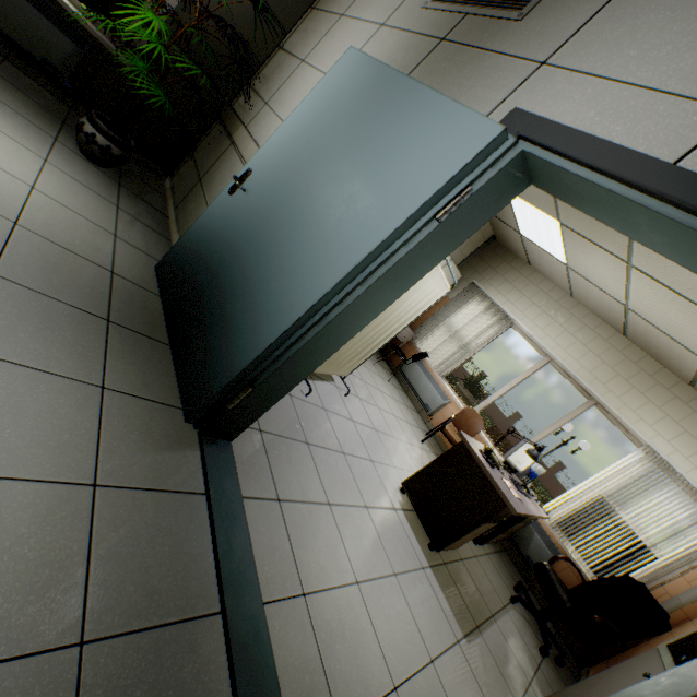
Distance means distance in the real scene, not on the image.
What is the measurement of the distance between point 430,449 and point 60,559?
5.09 metres

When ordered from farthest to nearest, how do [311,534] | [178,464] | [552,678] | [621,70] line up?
[552,678] → [311,534] → [178,464] → [621,70]

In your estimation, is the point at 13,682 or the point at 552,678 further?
the point at 552,678

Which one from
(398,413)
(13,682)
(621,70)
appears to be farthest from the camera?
(398,413)

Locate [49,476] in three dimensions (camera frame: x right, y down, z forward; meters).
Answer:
(-1.06, 0.46, 1.24)

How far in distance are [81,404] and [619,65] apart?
256 cm

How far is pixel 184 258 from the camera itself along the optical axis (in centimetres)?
246

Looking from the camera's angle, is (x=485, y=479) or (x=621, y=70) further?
(x=485, y=479)

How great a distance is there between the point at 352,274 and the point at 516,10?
5.29 feet

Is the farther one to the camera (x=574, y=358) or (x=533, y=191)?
(x=574, y=358)

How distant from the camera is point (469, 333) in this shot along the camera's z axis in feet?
21.8

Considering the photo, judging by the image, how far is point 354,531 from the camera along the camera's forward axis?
246cm

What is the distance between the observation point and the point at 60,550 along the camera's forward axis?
1130 millimetres

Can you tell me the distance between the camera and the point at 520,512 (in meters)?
2.91

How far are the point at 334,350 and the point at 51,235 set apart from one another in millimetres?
1829

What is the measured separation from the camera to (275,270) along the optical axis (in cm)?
187

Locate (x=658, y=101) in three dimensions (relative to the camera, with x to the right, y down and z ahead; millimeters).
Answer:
(1052, -840, 1188)

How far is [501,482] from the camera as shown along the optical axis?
126 inches

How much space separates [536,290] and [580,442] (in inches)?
440

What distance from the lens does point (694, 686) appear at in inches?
28.1

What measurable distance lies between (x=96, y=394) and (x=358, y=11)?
351 cm

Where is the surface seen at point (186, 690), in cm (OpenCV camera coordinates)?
(-53, 112, 114)

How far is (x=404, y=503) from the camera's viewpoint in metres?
3.44
